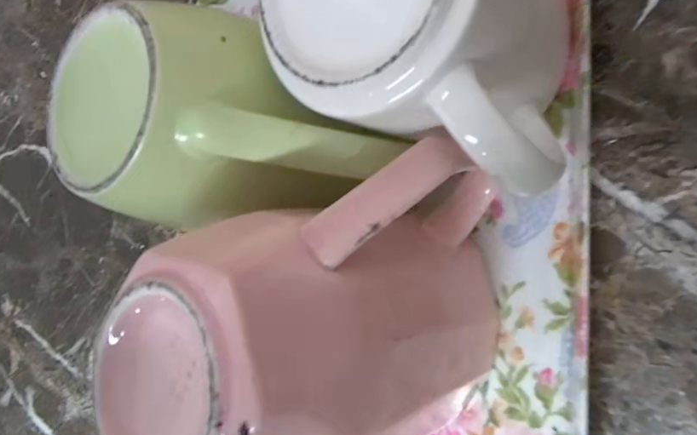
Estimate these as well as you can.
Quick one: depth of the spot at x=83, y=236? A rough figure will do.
about 40 cm
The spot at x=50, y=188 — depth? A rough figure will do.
about 43 cm
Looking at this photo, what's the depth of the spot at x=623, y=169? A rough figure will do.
about 19 cm
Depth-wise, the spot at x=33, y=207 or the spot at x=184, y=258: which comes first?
the spot at x=184, y=258
